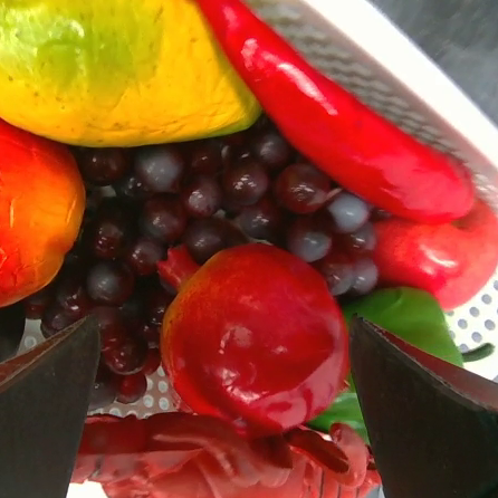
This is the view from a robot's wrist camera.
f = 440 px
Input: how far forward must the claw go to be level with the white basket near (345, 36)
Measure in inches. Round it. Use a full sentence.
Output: Along the gripper's pointing direction, the white basket near (345, 36) lies ahead of the fingertips by 2 in.
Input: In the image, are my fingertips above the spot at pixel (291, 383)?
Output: Yes.
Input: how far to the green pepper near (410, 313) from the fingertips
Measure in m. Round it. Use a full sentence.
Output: The separation between the fingertips and the green pepper near (410, 313) measures 0.10 m.
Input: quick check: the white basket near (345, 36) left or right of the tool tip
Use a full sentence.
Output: The white basket near (345, 36) is positioned to the gripper's right.
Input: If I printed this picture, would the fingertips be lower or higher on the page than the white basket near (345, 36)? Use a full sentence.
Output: In the picture, the fingertips appear lower than the white basket near (345, 36).
